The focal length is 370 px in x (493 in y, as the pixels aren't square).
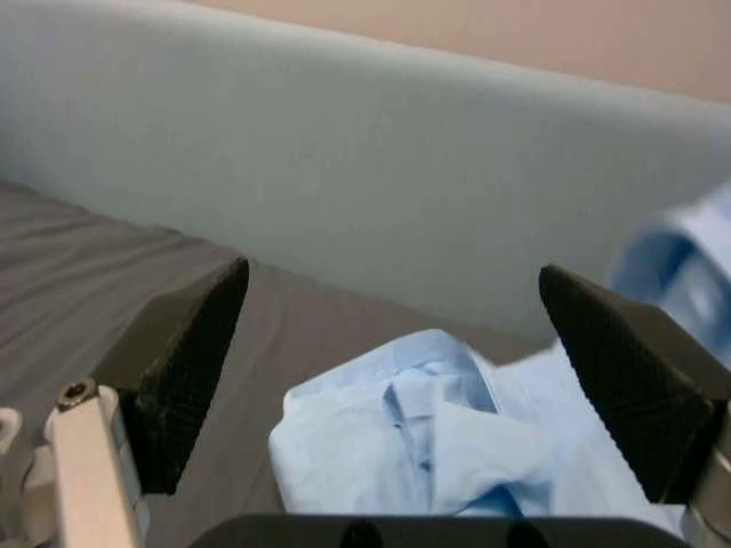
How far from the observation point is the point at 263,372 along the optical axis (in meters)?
0.475

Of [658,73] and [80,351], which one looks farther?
[658,73]

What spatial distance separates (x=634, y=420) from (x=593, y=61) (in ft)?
2.758

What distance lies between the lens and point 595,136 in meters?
0.636

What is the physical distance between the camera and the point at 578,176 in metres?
0.654

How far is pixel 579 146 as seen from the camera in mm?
644

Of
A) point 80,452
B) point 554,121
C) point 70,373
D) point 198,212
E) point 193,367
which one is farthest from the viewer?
point 198,212

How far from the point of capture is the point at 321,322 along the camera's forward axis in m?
0.591

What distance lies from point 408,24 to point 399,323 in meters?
0.485

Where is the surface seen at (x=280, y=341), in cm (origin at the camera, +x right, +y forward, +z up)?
(-11.8, 53.2, -7.0)

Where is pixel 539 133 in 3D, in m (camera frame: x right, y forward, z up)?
(0.314, 0.651, 0.191)

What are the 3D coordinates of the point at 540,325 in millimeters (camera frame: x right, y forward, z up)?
(350, 723, -72)

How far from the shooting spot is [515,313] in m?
0.728

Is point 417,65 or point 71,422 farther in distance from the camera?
point 417,65

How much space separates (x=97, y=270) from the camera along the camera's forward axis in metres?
0.580

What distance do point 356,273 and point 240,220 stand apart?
0.867 ft

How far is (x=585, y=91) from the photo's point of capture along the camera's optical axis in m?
0.640

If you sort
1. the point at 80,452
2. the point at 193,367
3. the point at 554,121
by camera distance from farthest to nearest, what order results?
the point at 554,121
the point at 193,367
the point at 80,452

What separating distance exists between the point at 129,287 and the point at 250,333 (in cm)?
20.2

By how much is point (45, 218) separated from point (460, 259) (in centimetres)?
80.0

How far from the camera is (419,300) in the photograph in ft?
2.488

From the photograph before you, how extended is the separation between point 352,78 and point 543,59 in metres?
0.400

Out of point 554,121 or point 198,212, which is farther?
point 198,212
